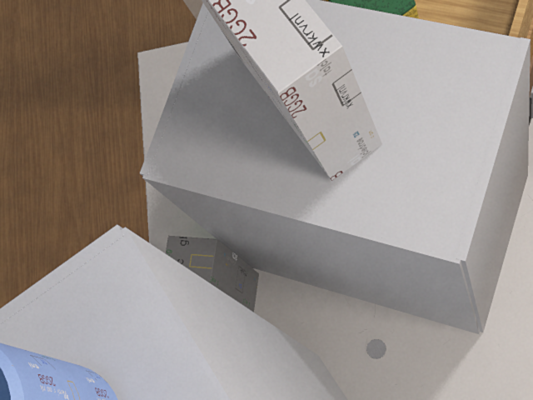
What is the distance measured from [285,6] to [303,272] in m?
0.527

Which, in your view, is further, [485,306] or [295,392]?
[485,306]

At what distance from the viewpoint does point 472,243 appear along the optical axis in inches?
32.46

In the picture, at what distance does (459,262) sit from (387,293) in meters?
0.297

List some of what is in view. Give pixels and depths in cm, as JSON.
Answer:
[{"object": "box", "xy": [301, 76], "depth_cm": 66.8}]

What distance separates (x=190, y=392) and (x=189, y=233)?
28.83 inches

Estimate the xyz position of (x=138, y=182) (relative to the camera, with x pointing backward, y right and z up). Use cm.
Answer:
(-231.0, -31.0, 4.1)

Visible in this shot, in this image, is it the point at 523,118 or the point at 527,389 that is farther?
the point at 527,389

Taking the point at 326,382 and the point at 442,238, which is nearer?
the point at 442,238

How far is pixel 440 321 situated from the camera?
1.172m

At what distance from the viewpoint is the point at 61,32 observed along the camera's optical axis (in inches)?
98.09

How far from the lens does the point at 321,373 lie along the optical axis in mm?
1117

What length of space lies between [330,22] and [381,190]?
175 mm

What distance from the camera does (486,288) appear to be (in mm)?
1065

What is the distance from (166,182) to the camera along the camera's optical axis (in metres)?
0.899

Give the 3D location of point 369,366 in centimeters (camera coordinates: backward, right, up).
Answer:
(-119.6, 12.9, -20.9)

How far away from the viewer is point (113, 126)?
93.39 inches

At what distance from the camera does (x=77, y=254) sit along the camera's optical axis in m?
0.628
